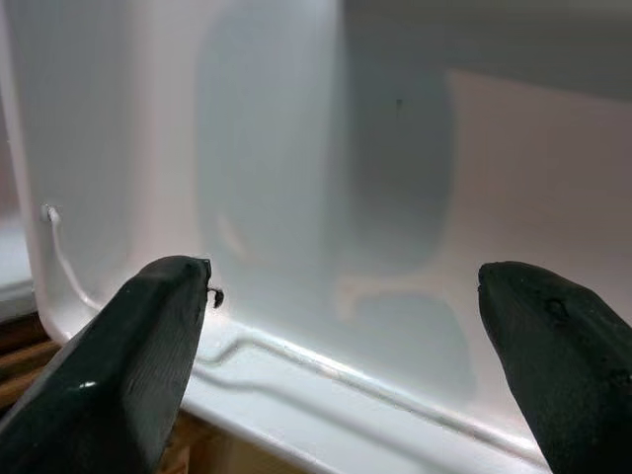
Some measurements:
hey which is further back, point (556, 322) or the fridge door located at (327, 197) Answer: the fridge door located at (327, 197)
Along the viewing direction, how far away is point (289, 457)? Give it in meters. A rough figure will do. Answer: 0.19 m
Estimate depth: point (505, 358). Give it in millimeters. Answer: 89 mm
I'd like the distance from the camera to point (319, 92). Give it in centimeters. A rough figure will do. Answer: 19 cm
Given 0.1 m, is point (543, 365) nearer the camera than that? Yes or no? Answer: yes
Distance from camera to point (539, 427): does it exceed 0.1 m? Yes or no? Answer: no
